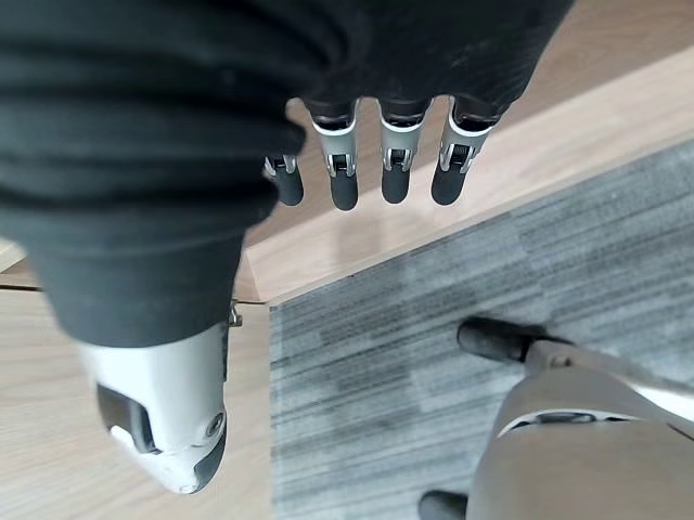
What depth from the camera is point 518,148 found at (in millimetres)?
524

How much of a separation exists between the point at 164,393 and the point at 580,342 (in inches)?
25.03

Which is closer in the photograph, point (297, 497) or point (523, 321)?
point (523, 321)

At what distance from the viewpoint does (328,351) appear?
662 mm

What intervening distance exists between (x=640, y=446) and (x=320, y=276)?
1.550ft

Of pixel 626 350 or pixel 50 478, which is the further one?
pixel 626 350

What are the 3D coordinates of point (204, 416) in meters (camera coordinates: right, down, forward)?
(-0.032, 0.035, 0.086)

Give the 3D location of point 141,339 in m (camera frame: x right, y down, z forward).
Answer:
(-0.034, 0.012, 0.062)

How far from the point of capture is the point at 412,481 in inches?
23.38

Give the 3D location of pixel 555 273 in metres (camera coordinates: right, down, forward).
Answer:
(0.363, -0.004, 0.556)

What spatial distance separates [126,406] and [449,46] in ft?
0.321

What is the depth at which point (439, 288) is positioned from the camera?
61.0cm

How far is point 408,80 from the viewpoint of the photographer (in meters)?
0.075

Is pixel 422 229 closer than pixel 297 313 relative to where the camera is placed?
Yes

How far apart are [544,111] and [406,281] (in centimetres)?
33.5

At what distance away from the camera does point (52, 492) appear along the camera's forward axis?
0.913ft

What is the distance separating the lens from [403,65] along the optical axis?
0.230ft

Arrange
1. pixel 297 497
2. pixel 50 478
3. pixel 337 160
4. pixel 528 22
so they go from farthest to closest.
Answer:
pixel 297 497 → pixel 50 478 → pixel 337 160 → pixel 528 22

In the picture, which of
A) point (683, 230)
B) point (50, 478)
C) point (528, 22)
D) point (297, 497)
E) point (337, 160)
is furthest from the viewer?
point (297, 497)

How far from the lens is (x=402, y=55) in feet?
0.220

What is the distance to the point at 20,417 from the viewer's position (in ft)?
0.857

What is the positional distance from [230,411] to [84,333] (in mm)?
511

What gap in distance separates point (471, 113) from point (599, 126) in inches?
21.08
